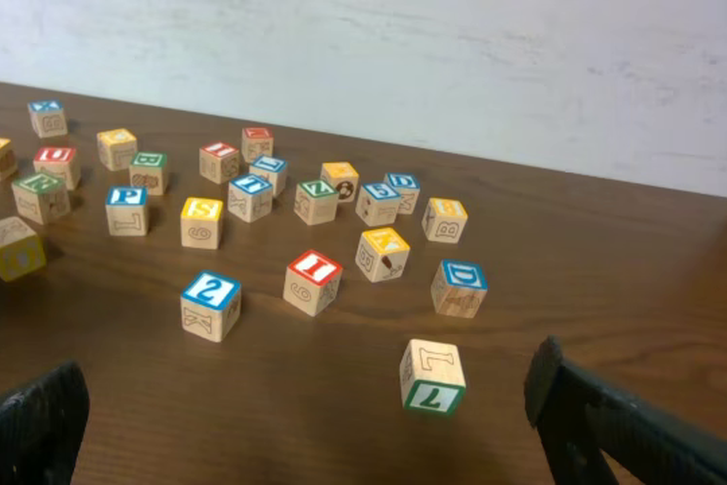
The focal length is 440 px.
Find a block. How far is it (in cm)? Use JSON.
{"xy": [314, 274], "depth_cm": 30.9}
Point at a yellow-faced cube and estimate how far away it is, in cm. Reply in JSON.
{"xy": [383, 248], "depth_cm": 34.4}
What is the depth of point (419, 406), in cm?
26.2
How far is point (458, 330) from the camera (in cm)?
32.5
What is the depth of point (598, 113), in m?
0.554
